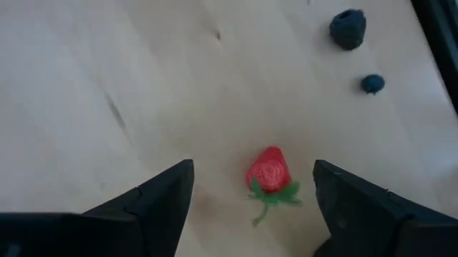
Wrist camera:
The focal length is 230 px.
Q: Is the small red strawberry at (273, 186) inside 10 centimeters of the manipulator's finger tips?
A: yes
